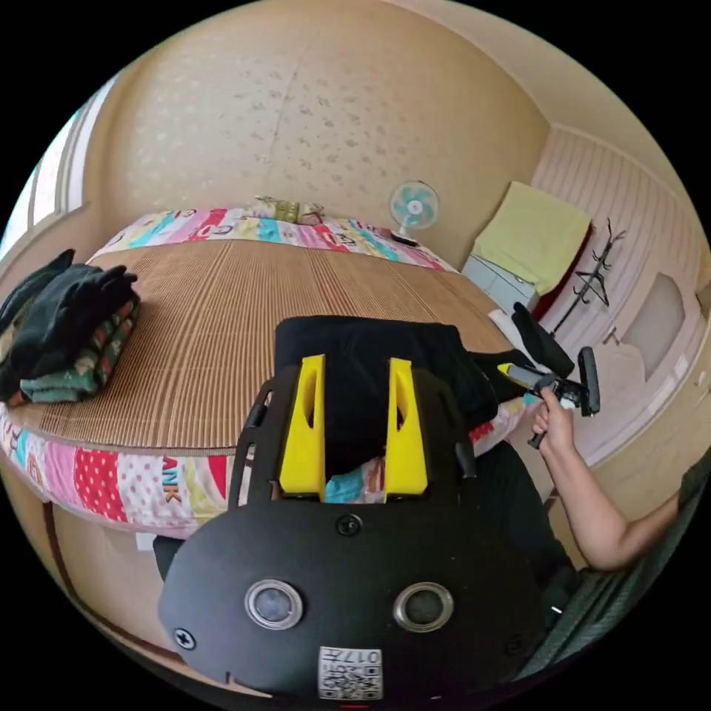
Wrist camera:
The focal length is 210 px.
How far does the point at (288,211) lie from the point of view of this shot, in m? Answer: about 1.06 m
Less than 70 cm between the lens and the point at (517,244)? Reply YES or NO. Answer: NO
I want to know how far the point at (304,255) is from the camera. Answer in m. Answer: about 0.76 m
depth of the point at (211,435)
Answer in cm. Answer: about 24 cm
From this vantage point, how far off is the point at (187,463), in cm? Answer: about 20 cm
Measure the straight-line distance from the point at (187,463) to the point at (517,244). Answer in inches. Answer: about 99 in
